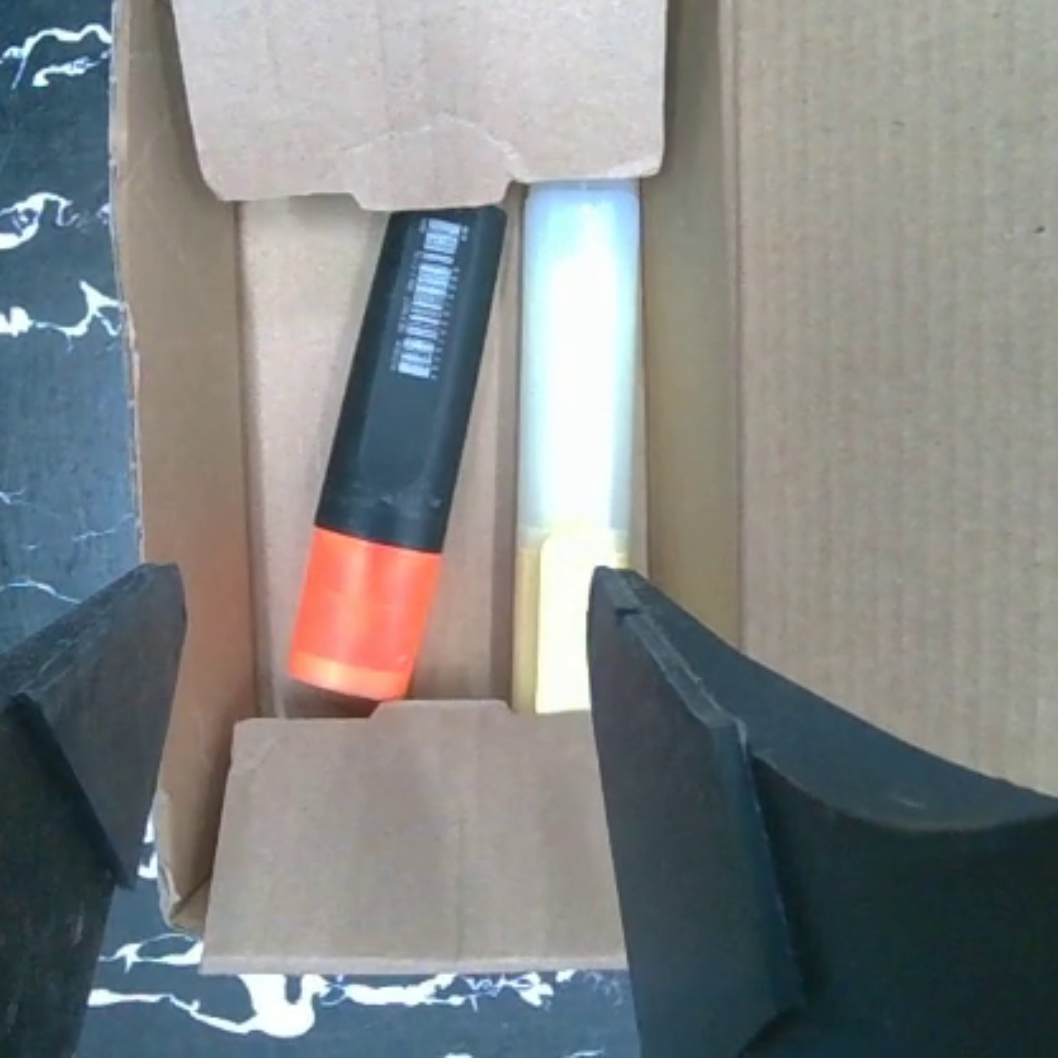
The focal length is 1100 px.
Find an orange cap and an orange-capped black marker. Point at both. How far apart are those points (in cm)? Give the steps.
Orange cap: pixel (369, 582), depth: about 22.6 cm
Orange-capped black marker: pixel (437, 272), depth: about 22.3 cm
Difference across the image: about 6.4 cm
Depth difference = 22.6 - 22.3 = 0.3 cm
Distance = sqrt(difference across the image^2 + depth difference^2) = sqrt(6.4^2 + 0.3^2) = 6.4 cm
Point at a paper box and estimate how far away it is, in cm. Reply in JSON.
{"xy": [1049, 112], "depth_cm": 14.7}
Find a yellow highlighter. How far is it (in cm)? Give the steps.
Location: (579, 214)
Opposite edges: (517, 445), (632, 447)
Apparent span = sqrt((632 - 517)^2 + (447 - 445)^2) = 115 px
True span: about 2.3 cm
Distance = focal length * true span / apparent span = 1100 * 2.3 / 115 = 22.0 cm
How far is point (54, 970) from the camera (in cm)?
9.9
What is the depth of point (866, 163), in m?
0.169
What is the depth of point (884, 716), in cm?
16.8
